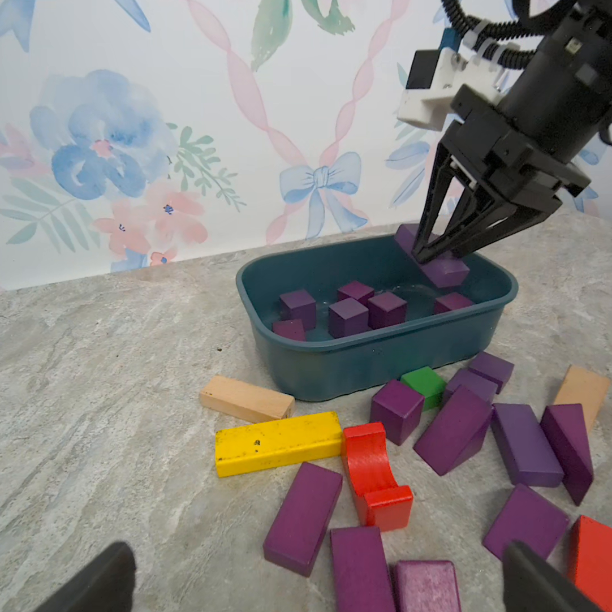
With the gripper camera view in mind, would the purple brick near x=299, y=528 be narrower than 6.6 cm? (Y/N)
Y
In terms of width, is the yellow bar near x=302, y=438 larger than 1 cm? (Y/N)
Y
Assuming the dark teal plastic storage bin near x=322, y=367 stays put, should the purple brick near x=299, y=528 be carried down or up in the picture to reach it?
Up
